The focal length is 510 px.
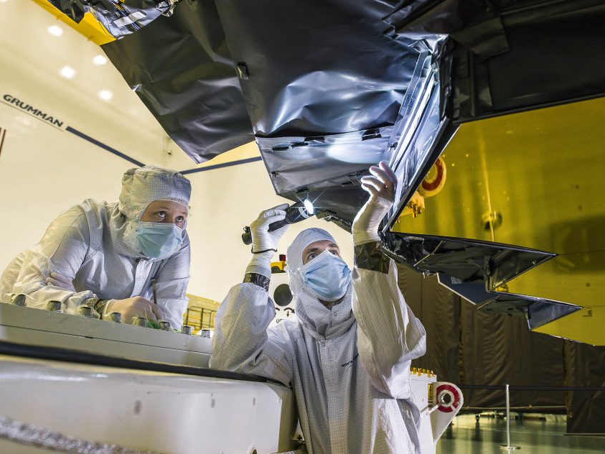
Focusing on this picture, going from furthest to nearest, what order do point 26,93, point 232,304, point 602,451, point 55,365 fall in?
point 26,93
point 602,451
point 232,304
point 55,365

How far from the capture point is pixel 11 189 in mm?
6333

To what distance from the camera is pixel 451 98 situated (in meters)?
1.07

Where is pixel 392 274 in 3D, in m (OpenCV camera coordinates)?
(0.28, 0.14, 1.58)

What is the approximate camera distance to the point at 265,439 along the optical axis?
125 cm

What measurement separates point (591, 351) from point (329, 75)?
7.20m

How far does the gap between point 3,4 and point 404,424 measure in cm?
714

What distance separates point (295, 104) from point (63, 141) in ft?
21.2

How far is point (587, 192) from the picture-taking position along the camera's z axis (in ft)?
4.03

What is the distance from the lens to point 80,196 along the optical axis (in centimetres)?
717

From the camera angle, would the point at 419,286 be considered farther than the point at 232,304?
Yes

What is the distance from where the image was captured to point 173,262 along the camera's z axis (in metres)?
2.69

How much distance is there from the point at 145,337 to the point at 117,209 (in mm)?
1131

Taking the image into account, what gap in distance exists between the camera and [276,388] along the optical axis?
1445mm

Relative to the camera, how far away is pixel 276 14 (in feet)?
4.07

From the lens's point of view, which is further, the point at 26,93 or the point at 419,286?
the point at 419,286

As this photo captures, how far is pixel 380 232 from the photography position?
1.72 meters

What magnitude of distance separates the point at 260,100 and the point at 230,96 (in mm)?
240

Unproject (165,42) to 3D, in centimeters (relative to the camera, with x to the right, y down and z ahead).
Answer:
(-41, -56, 156)

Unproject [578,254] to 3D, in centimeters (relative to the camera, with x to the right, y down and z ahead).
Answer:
(82, 8, 153)

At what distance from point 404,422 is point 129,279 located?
148cm

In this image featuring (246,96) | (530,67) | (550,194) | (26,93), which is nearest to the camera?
(530,67)
